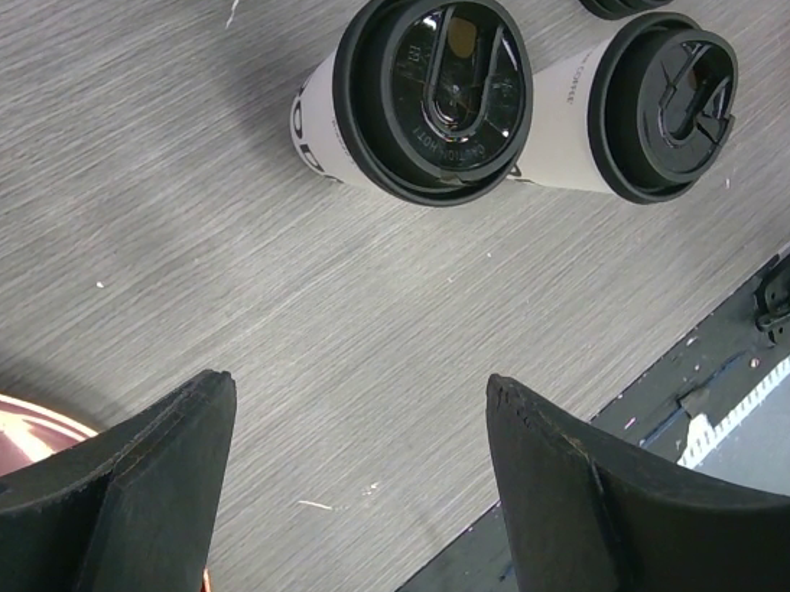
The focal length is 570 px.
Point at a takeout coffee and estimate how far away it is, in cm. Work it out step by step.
Location: (634, 119)
Opposite edges: (614, 192), (648, 15)
Size in pixels = sqrt((648 - 614)**2 + (192 - 15)**2) = 180 px
True size ~ 8.1 cm
Depth = focal length * true size / size in pixels = 570 * 8.1 / 180 = 25.6 cm
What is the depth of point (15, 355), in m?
0.276
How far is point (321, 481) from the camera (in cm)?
36.2
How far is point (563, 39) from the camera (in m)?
0.381
